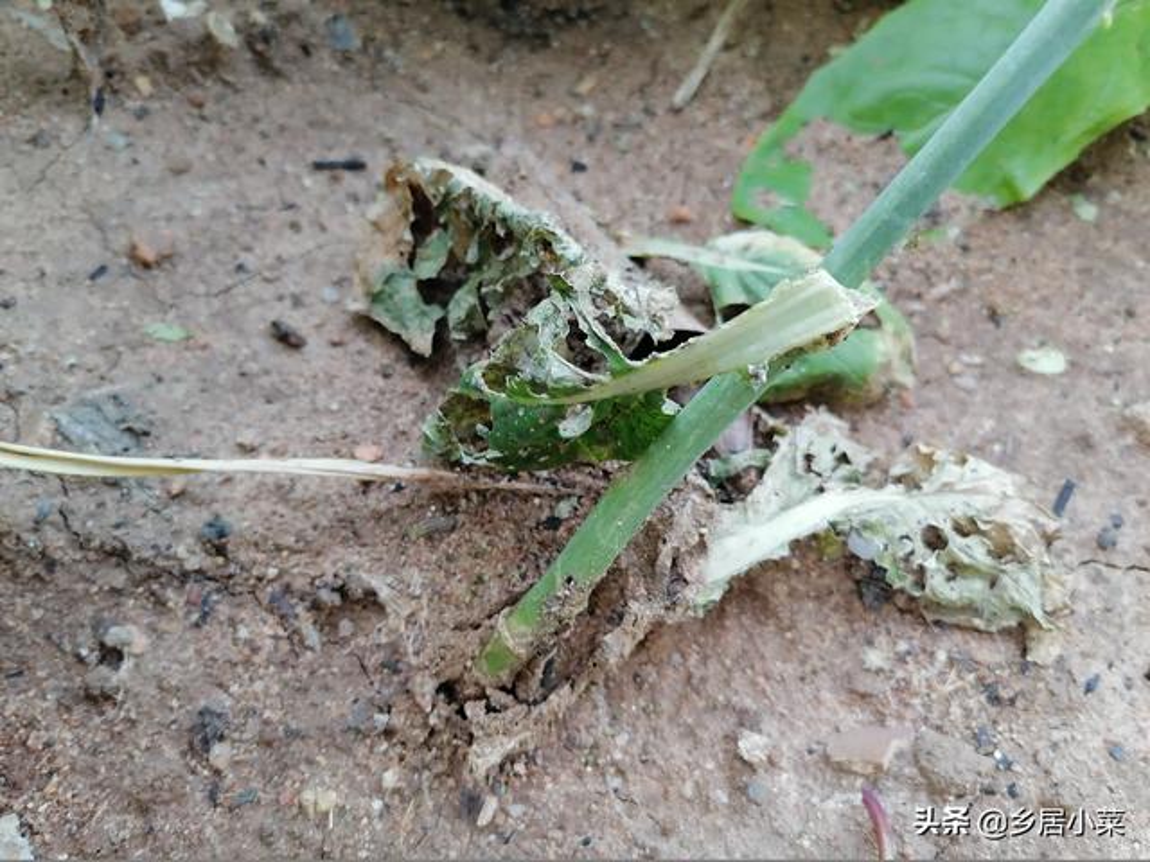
<question>What's the camera's distance to the small pebble at x=866, y=747? Answer in a sentence.</question>
<answer>As far as I can tell, the small pebble at x=866, y=747 is 27.8 cm from the camera.</answer>
<question>What's the camera's distance to the green leaf fragment at x=557, y=325? Answer in a sentence.</question>
<answer>As far as I can tell, the green leaf fragment at x=557, y=325 is 26.6 cm from the camera.</answer>
<question>What's the camera's distance to the green leaf at x=897, y=528? Answer in a sentence.</question>
<answer>As far as I can tell, the green leaf at x=897, y=528 is 29.4 cm from the camera.</answer>
<question>What's the camera's distance to the spot at pixel x=915, y=518? Answer in a sentence.</question>
<answer>As far as I can tell, the spot at pixel x=915, y=518 is 29.4 cm from the camera.</answer>
<question>What's the camera's distance to the spot at pixel x=123, y=501? Answer in a sentence.</question>
<answer>As far as I can tell, the spot at pixel x=123, y=501 is 29.1 cm from the camera.</answer>
<question>What's the camera's distance to the spot at pixel x=922, y=347? Answer in a sentence.</question>
<answer>As far as I can tell, the spot at pixel x=922, y=347 is 33.8 cm from the camera.</answer>
<question>Need depth of the spot at pixel x=175, y=56 from the camera. Answer in a sentence.</question>
<answer>Measured from the camera, the spot at pixel x=175, y=56 is 36.0 cm away.</answer>
<question>How far would I have to move to get from the green leaf at x=897, y=528 to the small pebble at x=866, y=747 in a straight line? Answer in a sentence.</question>
<answer>The real-world distance between the green leaf at x=897, y=528 and the small pebble at x=866, y=747 is approximately 3.9 cm.</answer>
